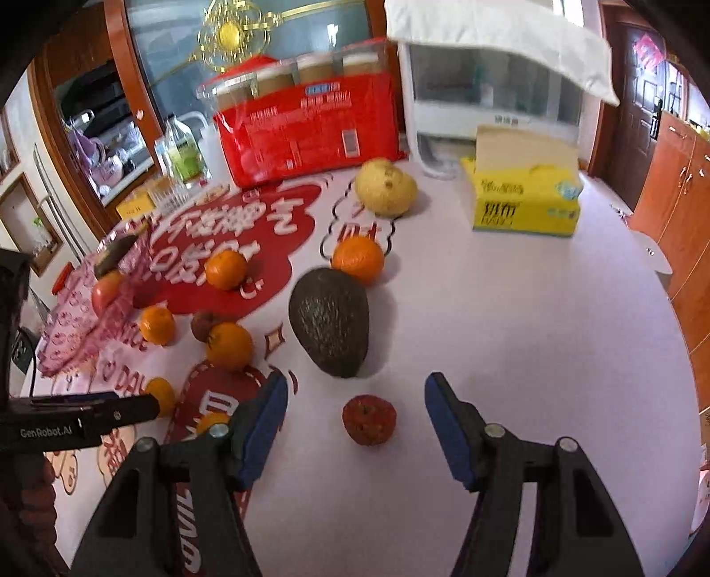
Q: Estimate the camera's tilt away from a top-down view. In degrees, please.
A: 42
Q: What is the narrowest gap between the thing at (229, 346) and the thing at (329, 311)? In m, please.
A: 0.039
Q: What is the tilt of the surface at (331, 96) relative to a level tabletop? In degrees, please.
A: 84
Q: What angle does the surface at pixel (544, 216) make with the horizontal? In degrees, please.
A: 89
